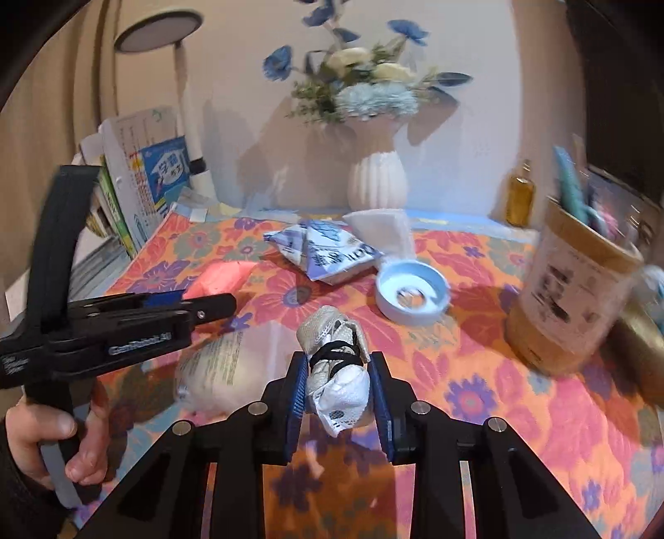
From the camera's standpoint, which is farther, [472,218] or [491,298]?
[472,218]

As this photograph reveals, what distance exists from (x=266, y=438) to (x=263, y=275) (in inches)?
9.73

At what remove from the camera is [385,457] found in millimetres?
129

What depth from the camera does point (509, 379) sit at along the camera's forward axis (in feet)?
0.514

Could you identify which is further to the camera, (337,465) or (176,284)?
(176,284)

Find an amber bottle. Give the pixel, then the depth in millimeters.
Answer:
(520, 195), 346 millimeters

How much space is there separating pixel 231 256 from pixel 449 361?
0.302 m

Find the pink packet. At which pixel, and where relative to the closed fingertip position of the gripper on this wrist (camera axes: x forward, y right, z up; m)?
[223, 277], offset (0.071, -0.095, 0.050)

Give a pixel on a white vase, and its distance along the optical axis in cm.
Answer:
(376, 182), 32.9 cm

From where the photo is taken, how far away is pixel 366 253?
25.5 centimetres

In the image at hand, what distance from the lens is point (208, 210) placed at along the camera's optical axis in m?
0.446

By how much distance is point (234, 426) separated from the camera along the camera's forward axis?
0.216ft

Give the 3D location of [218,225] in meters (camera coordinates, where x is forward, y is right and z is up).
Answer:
(0.404, -0.202, 0.119)

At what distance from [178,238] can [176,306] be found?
341 mm

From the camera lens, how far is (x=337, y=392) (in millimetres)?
92

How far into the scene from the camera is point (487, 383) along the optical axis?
15.9cm

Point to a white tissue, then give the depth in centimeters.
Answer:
(382, 227), 25.0 centimeters

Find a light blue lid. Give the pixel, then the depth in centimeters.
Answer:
(410, 292), 24.5 centimeters

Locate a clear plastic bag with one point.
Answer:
(220, 374)

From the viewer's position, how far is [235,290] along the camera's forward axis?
207mm

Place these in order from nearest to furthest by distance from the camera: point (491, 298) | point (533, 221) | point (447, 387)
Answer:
point (447, 387) < point (491, 298) < point (533, 221)

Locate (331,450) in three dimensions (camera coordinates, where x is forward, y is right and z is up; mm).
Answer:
(136, -2, -97)

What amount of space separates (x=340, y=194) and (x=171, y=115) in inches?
17.80
